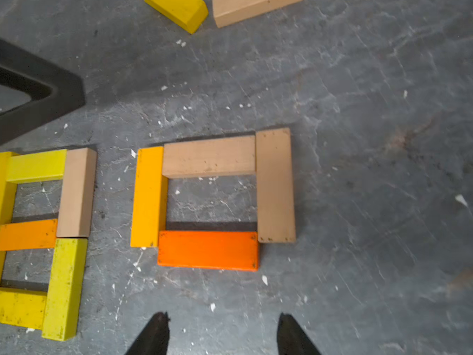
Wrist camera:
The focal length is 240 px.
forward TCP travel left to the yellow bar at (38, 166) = 7.6 in
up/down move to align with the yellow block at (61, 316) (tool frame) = 4.6 in down
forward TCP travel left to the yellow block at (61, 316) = 3.5 in
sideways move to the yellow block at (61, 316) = 6.3 in left
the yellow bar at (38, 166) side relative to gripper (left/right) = left
